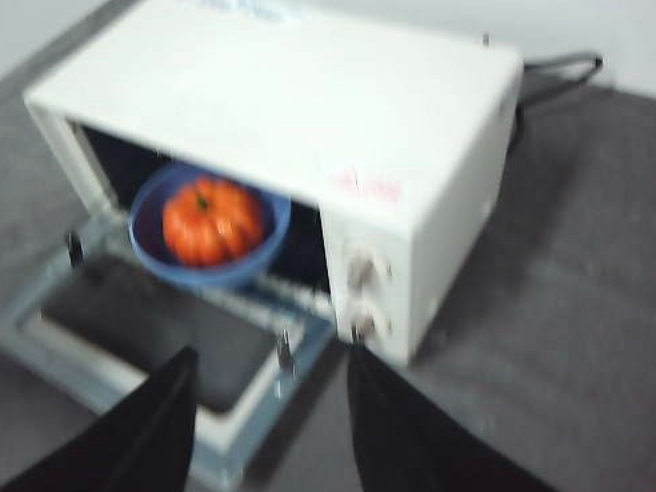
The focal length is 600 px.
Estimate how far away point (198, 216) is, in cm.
47.4
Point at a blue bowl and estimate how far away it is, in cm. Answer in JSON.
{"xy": [154, 252], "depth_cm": 48.7}
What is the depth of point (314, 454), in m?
0.48
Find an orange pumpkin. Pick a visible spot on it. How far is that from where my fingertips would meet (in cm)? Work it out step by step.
Where the fingertips would meet: pixel (274, 365), depth: about 12.3 cm
Orange pumpkin: pixel (212, 216), depth: about 47.2 cm
Forward = object depth - fingertip depth = 47.2 - 12.3 = 34.9 cm
Right of the fingertips: about -4.6 cm
Down from the fingertips: about -3.3 cm
Distance = sqrt(forward^2 + right^2 + down^2) = sqrt(34.9^2 + (-4.6)^2 + (-3.3)^2) = 35.4 cm
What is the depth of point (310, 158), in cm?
40.6
